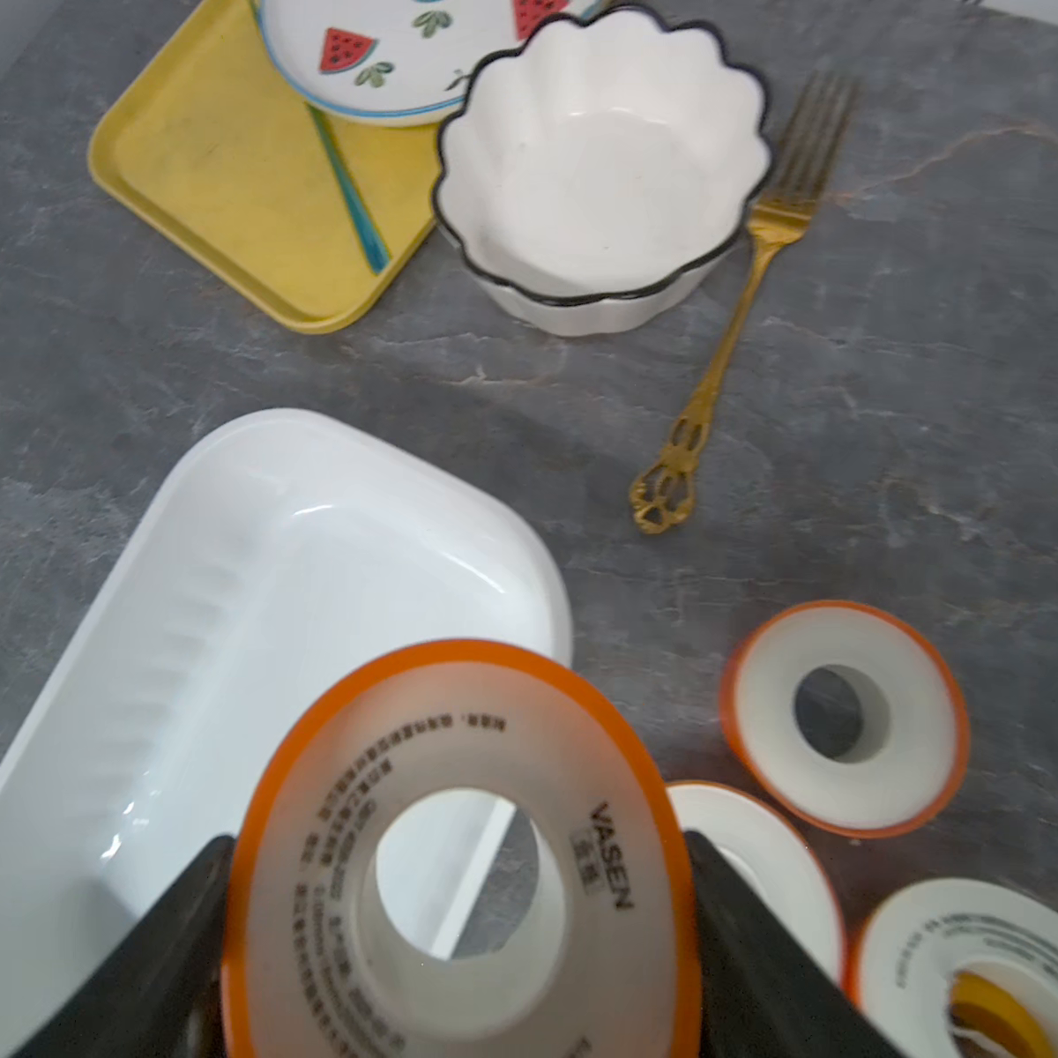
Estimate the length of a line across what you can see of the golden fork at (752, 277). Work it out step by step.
Real size ≈ 23.0 cm
Opposite edges: (647, 533), (836, 75)
Apparent size = √((836 − 647)² + (533 − 75)²) = 495 px
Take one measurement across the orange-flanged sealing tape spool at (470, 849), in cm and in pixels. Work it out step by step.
Real size ≈ 6.1 cm
Opposite edges: (236, 849), (685, 849)
Apparent size = 685 − 236 = 449 px
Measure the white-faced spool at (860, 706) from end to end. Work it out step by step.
Real size ≈ 7.2 cm
Opposite edges: (773, 795), (926, 641)
Apparent size = √((926 − 773)² + (795 − 641)²) = 217 px
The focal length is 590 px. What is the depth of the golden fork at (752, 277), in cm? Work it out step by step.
Distance = focal length × real size ÷ apparent size = 590 × 23.0 ÷ 495 = 27.4 cm
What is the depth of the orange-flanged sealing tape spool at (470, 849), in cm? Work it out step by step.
Distance = focal length × real size ÷ apparent size = 590 × 6.1 ÷ 449 = 8.0 cm
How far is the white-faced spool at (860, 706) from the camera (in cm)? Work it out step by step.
Distance = focal length × real size ÷ apparent size = 590 × 7.2 ÷ 217 = 19.6 cm
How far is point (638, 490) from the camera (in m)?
0.253
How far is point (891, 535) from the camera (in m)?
0.233
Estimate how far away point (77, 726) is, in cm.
22.6
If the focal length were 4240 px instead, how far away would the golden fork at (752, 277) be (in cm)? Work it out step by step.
Distance = focal length × real size ÷ apparent size = 4240 × 23.0 ÷ 495 = 197.0 cm
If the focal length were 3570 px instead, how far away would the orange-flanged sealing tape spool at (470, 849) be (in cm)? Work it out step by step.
Distance = focal length × real size ÷ apparent size = 3570 × 6.1 ÷ 449 = 48.5 cm
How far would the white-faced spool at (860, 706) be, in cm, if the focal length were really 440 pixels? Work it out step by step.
Distance = focal length × real size ÷ apparent size = 440 × 7.2 ÷ 217 = 14.6 cm
